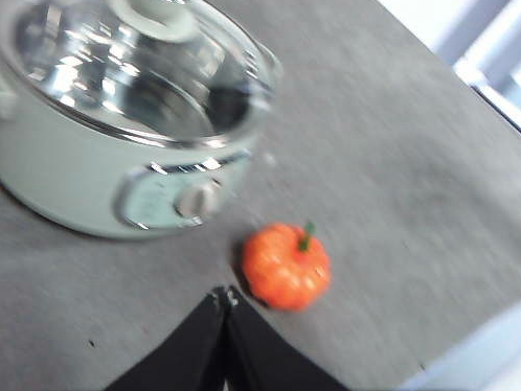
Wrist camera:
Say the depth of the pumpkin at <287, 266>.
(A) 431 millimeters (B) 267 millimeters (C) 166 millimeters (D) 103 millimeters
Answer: A
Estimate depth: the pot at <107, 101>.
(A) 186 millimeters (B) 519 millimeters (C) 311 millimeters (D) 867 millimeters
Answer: B
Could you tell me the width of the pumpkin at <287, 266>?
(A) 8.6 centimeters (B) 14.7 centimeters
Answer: A
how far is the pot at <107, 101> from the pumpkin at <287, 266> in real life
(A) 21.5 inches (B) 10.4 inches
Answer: B
